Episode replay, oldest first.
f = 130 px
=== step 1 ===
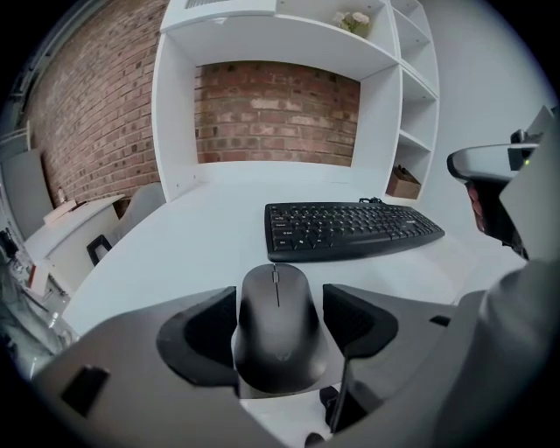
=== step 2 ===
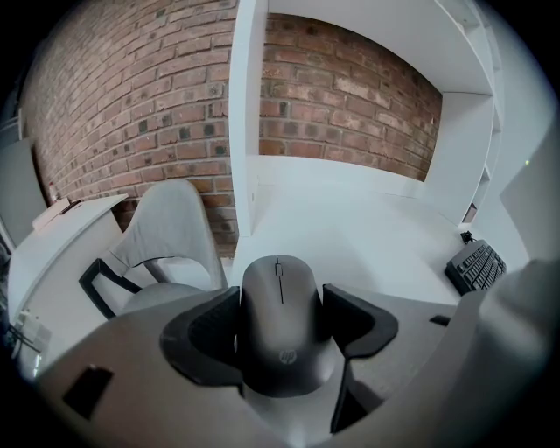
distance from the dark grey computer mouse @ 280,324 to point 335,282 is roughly 7.8 cm
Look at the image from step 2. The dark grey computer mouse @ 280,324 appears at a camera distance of 7.0 cm.
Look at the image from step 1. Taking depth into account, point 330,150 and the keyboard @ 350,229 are 57.1 cm apart.
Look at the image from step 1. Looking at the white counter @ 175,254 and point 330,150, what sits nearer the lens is the white counter @ 175,254.
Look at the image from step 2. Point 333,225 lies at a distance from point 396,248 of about 11.0 cm.
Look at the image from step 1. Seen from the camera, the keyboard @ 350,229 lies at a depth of 19.1 cm.
